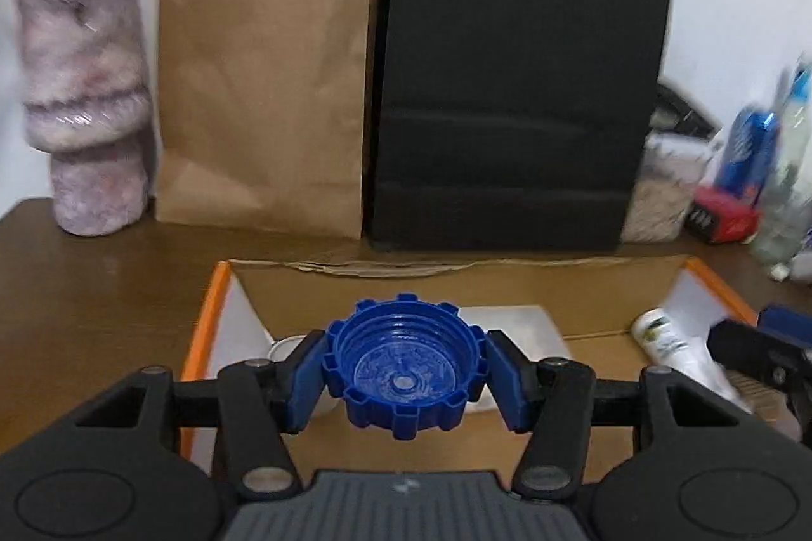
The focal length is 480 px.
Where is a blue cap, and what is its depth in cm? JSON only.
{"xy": [405, 363], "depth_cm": 15.2}
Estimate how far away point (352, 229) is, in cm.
43.3
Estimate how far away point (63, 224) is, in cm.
38.5
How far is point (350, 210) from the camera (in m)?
0.427
